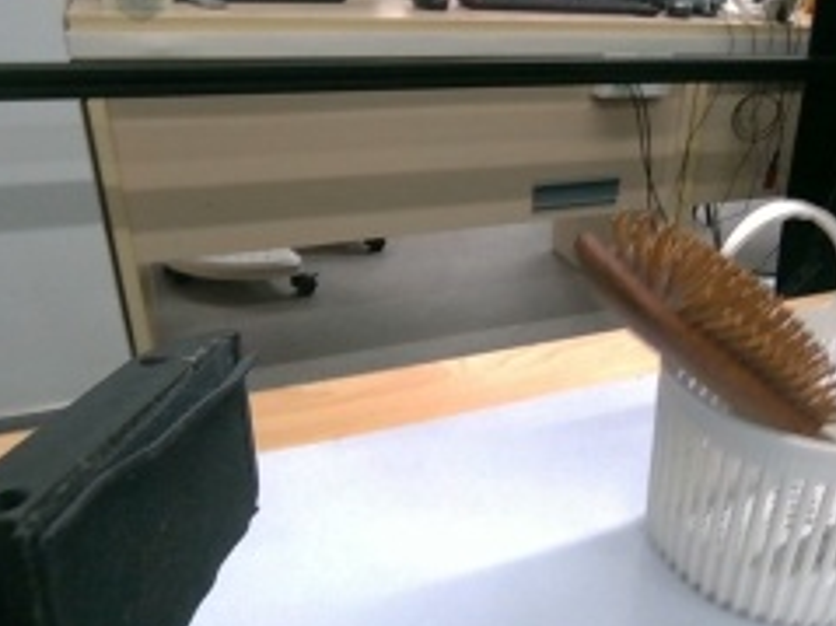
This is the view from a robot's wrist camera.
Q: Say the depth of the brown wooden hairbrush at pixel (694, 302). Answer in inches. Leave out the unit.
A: 10.2
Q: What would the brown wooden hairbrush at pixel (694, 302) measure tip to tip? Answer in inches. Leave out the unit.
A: 4.4
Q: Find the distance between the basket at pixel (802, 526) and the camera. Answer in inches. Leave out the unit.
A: 11.7
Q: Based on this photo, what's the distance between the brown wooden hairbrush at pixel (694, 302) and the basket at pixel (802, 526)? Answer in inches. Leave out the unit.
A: 4.3
